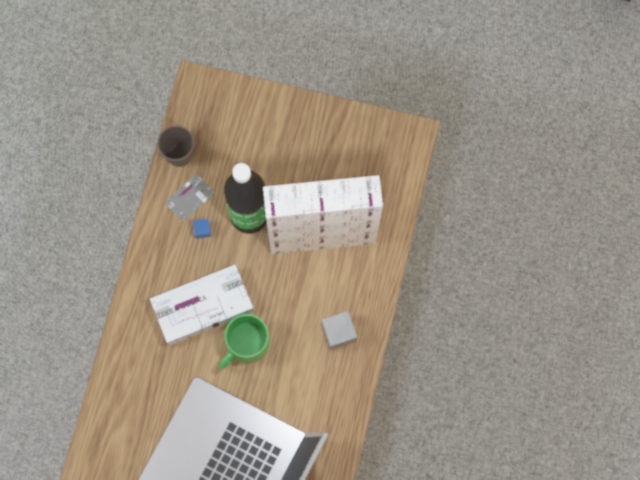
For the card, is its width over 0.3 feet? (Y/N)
N
